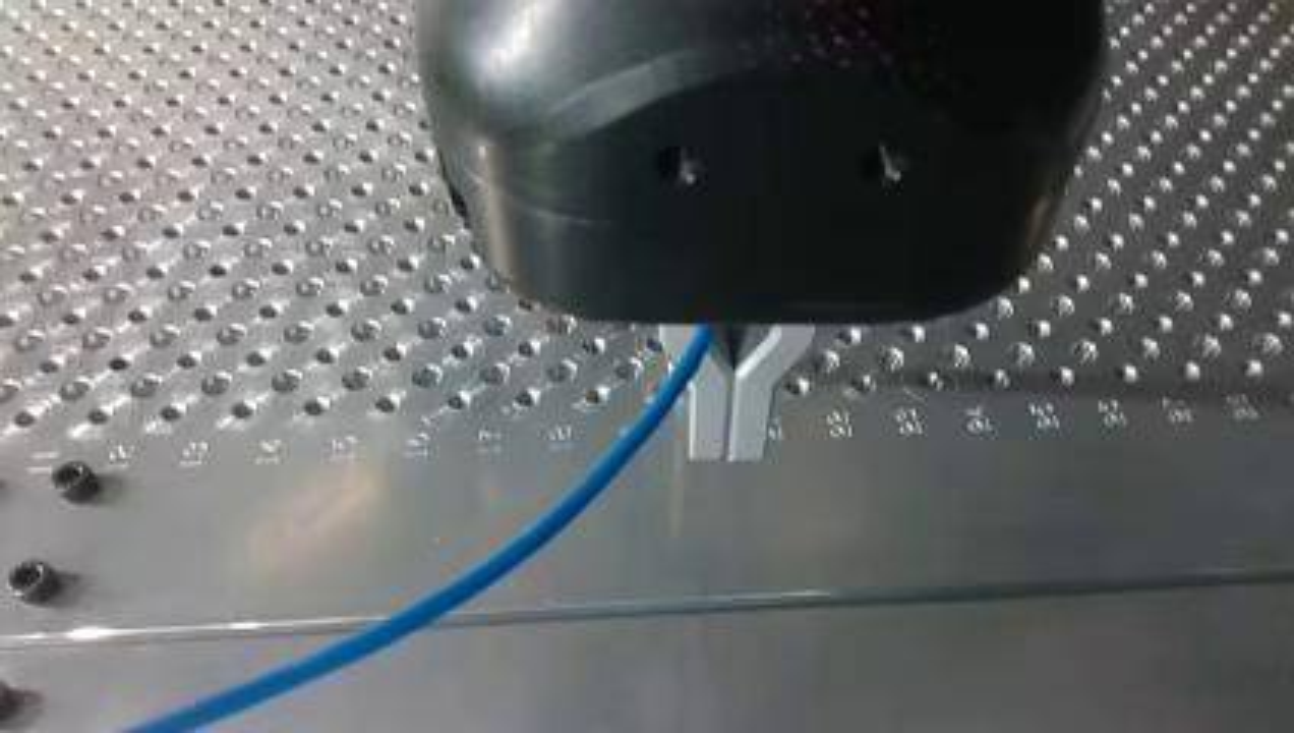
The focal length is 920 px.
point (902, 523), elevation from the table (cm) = 0.0
